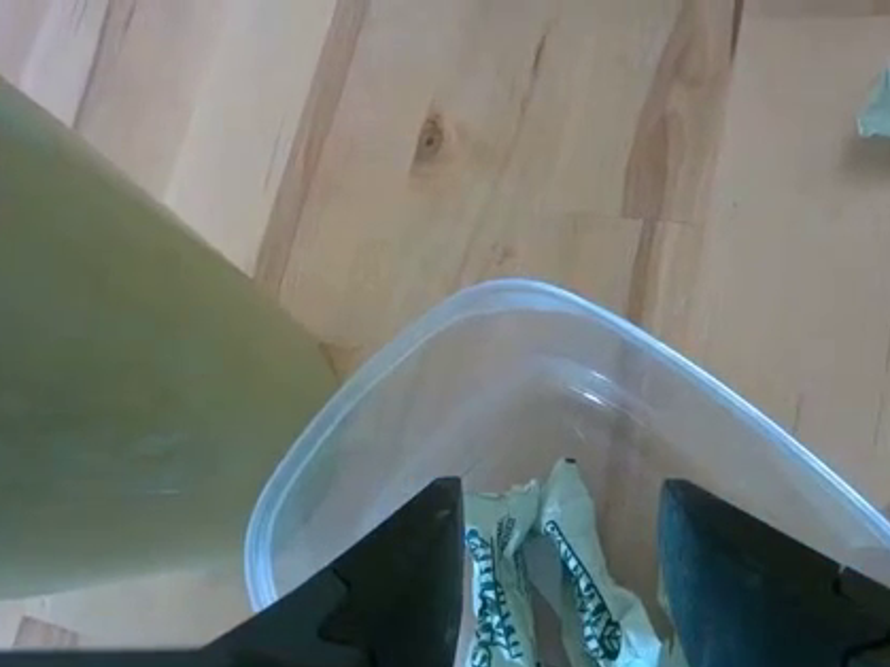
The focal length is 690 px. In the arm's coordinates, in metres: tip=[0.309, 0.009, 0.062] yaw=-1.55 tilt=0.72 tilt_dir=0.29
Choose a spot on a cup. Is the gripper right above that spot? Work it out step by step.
Cup: at (73, 385)
Going straight down, the gripper lands at: (592, 543)
Error right in the image ≈ -0.066 m
Error up in the image ≈ 0.014 m
Image right, in the arm's axes = (cos(yaw), sin(yaw)) = (cos(-1.55), sin(-1.55)) = (0.021, -1.000)
Image up, in the arm's axes = (-sin(yaw), cos(yaw)) = (1.000, 0.021)
Move = error right × image right + error up × image up = -0.066 × (0.021, -1.000) + 0.014 × (1.000, 0.021) = (0.013, 0.066) m
Target = tip + move = (0.309, 0.009) + (0.013, 0.066) = (0.322, 0.075) m
Length of the move = √(0.013² + 0.066²) = 0.067 m
Lined up (within 0.02 m)? 0.067 ≥ 0.02, so no
